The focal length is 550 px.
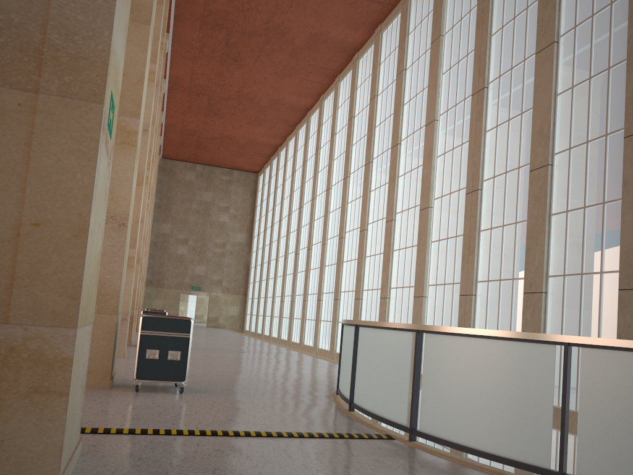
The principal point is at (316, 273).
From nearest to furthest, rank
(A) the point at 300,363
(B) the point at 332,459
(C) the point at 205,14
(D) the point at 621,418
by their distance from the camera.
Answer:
(D) the point at 621,418 < (B) the point at 332,459 < (A) the point at 300,363 < (C) the point at 205,14

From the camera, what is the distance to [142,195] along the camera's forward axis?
1806 centimetres

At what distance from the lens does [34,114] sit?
4.90 metres

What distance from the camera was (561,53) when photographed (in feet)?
49.6

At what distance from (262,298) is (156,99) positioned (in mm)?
29110

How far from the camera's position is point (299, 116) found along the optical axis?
42.6 m

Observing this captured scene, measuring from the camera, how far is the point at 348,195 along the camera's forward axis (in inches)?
1218

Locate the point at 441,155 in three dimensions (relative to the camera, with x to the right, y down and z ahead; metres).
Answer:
(4.81, -4.53, 21.02)

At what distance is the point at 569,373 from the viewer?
632 centimetres

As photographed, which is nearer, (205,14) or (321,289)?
(205,14)

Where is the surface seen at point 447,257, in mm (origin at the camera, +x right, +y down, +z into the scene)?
(4749, -573, 19870)

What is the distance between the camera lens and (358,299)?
2751 cm

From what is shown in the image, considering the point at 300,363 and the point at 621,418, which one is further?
the point at 300,363

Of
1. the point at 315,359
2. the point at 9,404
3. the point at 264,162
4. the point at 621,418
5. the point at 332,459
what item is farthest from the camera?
the point at 264,162

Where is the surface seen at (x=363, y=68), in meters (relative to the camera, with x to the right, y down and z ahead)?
(2.64, -11.58, 30.92)

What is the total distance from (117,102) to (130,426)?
172 inches

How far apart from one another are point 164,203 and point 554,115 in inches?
1900

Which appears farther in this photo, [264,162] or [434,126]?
[264,162]

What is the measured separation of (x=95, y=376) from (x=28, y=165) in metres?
7.08

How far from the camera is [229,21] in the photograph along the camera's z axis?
96.9ft

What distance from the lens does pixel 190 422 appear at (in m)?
8.36

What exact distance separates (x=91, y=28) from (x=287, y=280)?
37.9m

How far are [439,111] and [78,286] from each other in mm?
19289
